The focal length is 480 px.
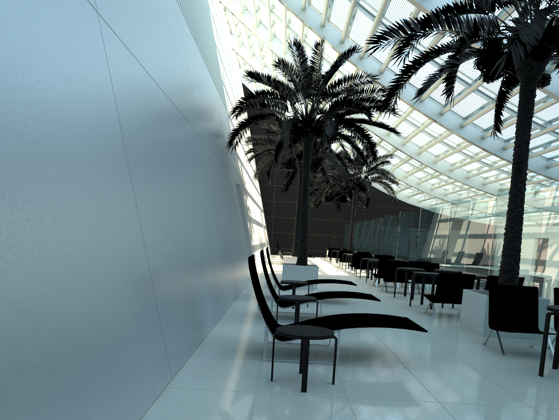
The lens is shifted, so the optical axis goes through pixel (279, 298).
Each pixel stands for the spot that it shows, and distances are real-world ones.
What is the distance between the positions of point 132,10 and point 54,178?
361 cm

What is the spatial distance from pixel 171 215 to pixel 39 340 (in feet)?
11.3

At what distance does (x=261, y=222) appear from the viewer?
2966 centimetres

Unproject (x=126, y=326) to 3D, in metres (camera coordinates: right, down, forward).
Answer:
(-1.14, 0.21, 3.53)

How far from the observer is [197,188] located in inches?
306

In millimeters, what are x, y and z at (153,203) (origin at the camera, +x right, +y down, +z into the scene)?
(-1289, -972, 4877)

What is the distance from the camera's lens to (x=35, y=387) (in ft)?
7.30

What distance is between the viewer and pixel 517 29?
597cm

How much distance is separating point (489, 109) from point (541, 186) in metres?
8.46

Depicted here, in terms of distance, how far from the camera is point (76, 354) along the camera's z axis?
268cm

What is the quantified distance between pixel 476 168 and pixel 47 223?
25.0 meters

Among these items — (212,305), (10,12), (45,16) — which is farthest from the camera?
(212,305)

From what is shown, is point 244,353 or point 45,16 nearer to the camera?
point 45,16

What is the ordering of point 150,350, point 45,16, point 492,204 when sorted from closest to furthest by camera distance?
point 45,16, point 150,350, point 492,204

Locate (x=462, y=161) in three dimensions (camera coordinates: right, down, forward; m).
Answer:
(9.03, -6.75, 23.46)

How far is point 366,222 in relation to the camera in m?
27.0

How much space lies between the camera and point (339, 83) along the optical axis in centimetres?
1303

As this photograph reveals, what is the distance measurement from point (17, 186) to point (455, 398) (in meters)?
3.83

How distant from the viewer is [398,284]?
1509 centimetres

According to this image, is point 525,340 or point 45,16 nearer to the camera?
point 45,16

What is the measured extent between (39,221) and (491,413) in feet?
12.1

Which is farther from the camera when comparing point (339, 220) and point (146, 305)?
point (339, 220)

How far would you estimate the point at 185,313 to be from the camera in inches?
215
